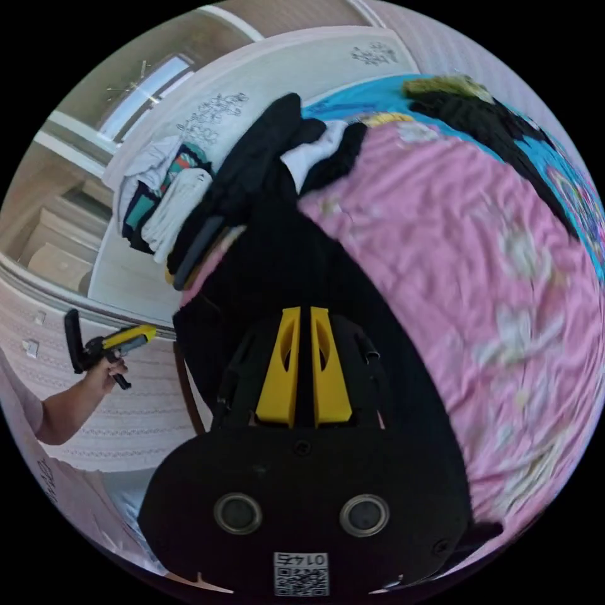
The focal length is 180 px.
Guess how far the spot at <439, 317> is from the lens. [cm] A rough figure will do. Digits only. 16
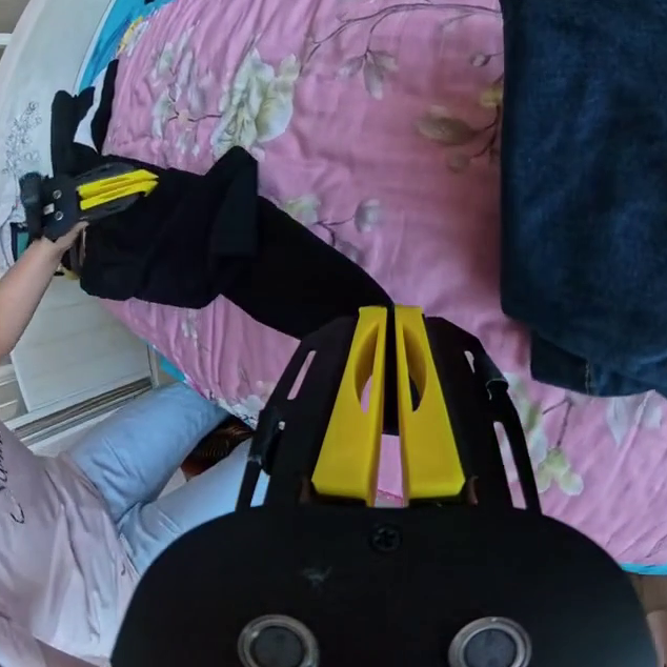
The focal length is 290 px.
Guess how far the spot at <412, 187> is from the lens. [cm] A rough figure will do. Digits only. 22
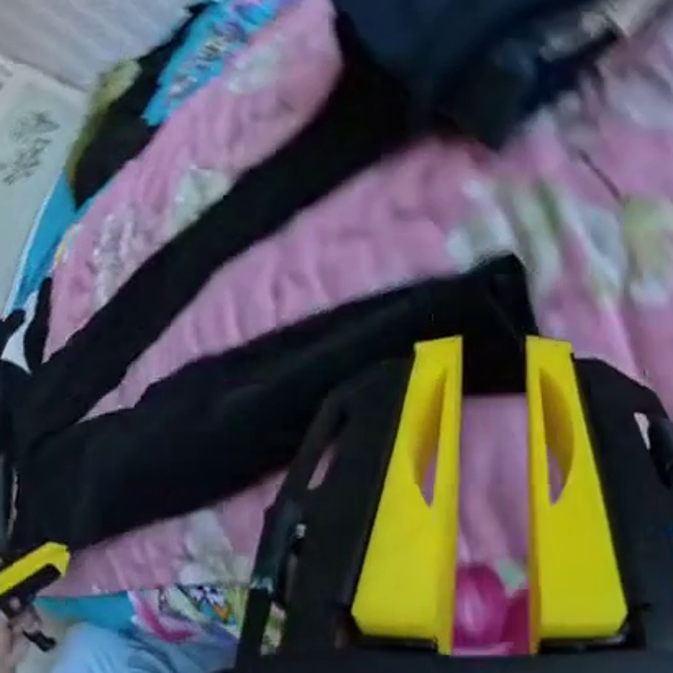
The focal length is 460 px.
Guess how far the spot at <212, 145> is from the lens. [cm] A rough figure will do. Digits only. 60
